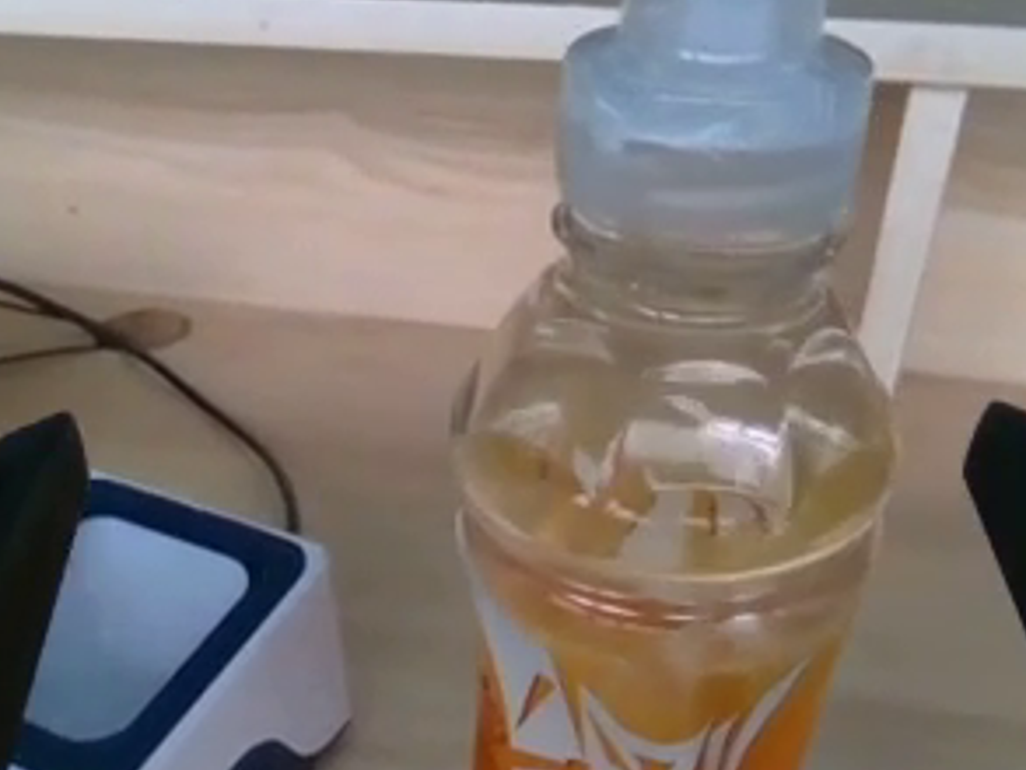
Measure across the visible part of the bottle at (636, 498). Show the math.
Real size ≈ 5.7 cm
Opposite edges: (463, 498), (884, 498)
Apparent size = 884 − 463 = 421 px
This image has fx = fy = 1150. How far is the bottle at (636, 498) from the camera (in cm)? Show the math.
Distance from the camera = focal length × real size / apparent size = 1150 × 5.7 / 421 = 15.6 cm
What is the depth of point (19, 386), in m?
0.538
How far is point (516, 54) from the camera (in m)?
0.374
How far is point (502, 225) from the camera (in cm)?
52.7
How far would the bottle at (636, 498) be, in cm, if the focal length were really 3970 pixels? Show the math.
Distance from the camera = focal length × real size / apparent size = 3970 × 5.7 / 421 = 53.8 cm
